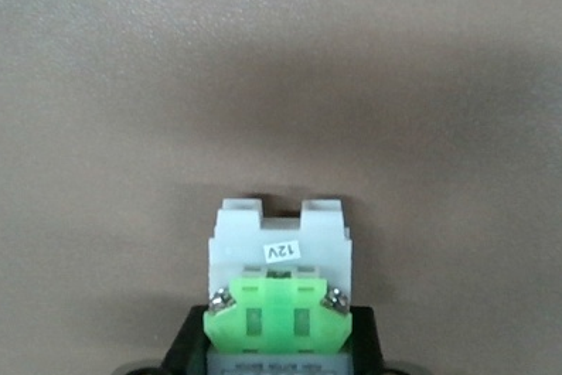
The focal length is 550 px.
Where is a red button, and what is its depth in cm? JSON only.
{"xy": [279, 336], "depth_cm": 13.7}
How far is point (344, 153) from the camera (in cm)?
15.9
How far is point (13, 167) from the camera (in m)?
0.159
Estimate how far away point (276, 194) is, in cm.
16.1
